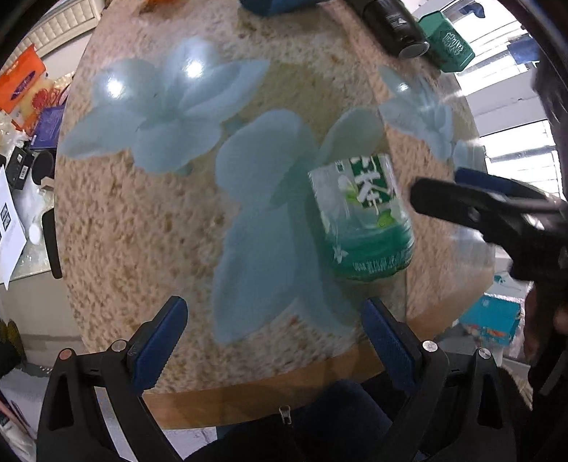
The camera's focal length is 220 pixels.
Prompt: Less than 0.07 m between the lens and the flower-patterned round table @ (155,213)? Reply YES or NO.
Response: NO

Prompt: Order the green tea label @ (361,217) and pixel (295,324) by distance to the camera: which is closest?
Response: The green tea label @ (361,217)

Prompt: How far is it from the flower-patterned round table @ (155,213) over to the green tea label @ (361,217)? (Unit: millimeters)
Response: 141 mm

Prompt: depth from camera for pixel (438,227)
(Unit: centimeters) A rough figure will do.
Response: 23 cm

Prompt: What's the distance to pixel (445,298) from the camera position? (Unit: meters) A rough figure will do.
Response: 0.24 m

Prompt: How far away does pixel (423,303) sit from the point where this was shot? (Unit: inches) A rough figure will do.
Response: 9 in

